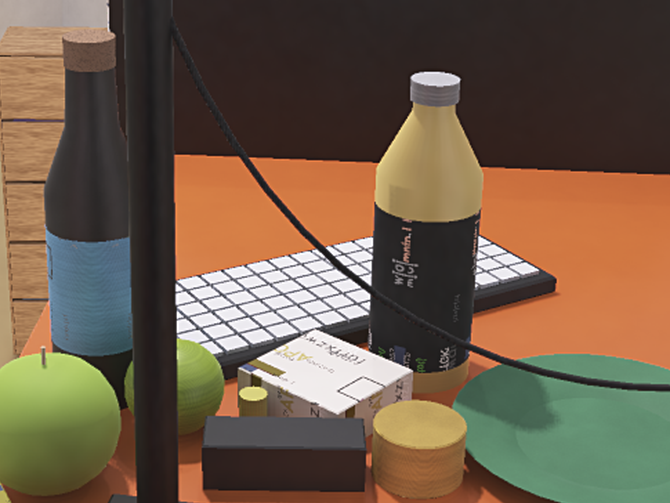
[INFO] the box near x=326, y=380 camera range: 847 millimeters
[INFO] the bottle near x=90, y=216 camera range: 807 millimeters
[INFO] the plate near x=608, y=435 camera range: 848 millimeters
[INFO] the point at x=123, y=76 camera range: 1262 millimeters
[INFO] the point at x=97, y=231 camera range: 811 millimeters
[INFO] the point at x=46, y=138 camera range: 2675 millimeters
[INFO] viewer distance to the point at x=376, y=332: 897 millimeters
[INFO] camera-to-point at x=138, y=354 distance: 663 millimeters
